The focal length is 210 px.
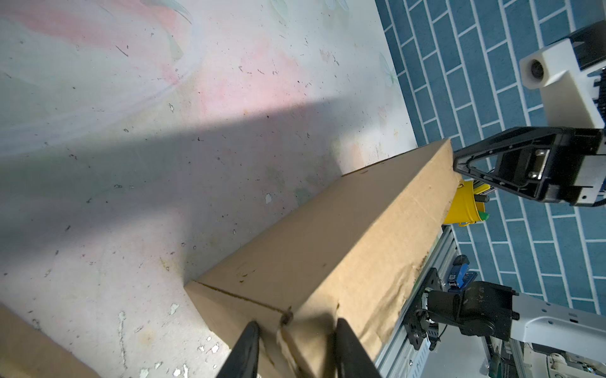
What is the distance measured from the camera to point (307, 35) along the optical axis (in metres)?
0.370

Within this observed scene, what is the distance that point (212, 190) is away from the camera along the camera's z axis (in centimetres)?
23.3

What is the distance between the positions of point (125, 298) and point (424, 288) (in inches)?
21.81

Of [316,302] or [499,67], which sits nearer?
[316,302]

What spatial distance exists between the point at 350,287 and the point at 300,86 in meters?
0.325

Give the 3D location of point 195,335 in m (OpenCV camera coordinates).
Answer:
(-0.095, 0.116, 0.204)

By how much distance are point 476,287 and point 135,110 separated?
1.948ft

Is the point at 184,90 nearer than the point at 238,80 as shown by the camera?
Yes

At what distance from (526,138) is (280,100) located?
11.36 inches

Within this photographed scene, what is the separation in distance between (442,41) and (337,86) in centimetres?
40.1

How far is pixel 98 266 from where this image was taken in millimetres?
169

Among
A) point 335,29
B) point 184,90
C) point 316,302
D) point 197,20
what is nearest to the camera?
point 316,302

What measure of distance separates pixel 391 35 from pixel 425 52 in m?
0.118

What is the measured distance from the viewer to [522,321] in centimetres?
34.4

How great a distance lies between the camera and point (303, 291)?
3.55 inches

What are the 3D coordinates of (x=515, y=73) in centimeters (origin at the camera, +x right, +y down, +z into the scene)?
(51.5, -29.1, 49.7)

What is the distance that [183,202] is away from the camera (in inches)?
8.41

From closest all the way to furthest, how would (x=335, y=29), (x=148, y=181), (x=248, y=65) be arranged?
(x=148, y=181) < (x=248, y=65) < (x=335, y=29)

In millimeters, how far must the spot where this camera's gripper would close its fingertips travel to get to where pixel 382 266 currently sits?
60

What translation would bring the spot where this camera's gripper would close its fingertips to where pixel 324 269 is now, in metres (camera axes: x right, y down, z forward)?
(0.015, -0.023, 0.005)

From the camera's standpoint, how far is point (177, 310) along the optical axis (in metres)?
0.198

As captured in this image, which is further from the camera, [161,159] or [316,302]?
[161,159]

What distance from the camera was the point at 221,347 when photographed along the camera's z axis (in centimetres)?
21.7

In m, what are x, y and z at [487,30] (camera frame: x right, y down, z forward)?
(0.457, -0.392, 0.505)

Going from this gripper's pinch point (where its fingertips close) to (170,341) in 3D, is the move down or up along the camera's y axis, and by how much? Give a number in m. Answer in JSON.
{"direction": "down", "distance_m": 0.063}

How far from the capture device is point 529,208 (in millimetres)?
558

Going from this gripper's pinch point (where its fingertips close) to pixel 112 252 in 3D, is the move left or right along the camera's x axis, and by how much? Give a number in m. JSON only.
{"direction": "left", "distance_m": 0.150}
